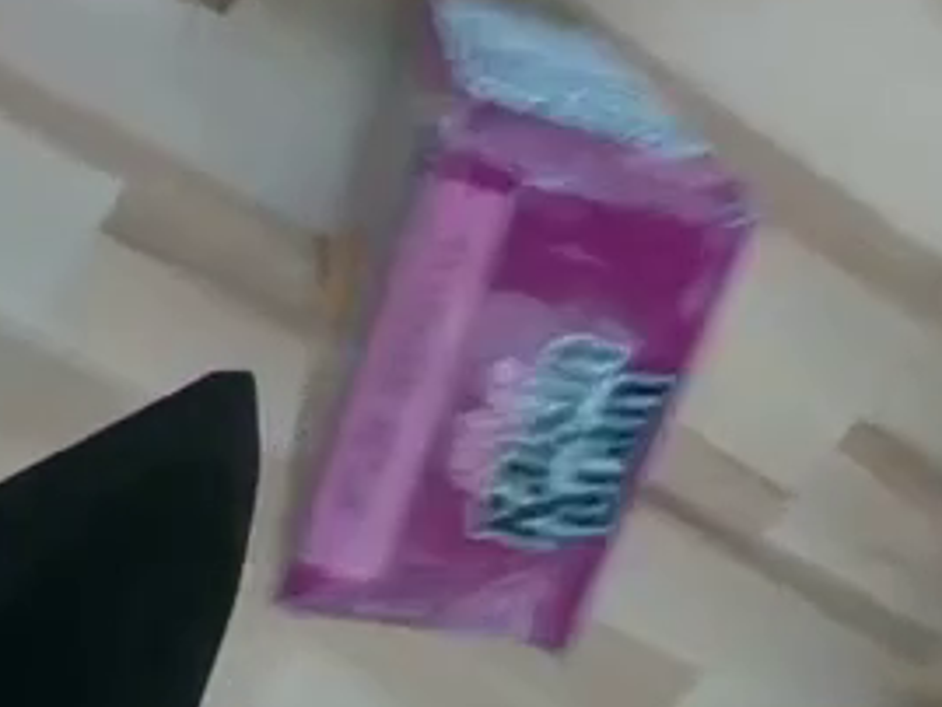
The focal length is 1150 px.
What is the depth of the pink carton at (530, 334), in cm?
14.3
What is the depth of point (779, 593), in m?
0.308
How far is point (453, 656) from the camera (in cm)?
30.5
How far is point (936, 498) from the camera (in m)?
0.303
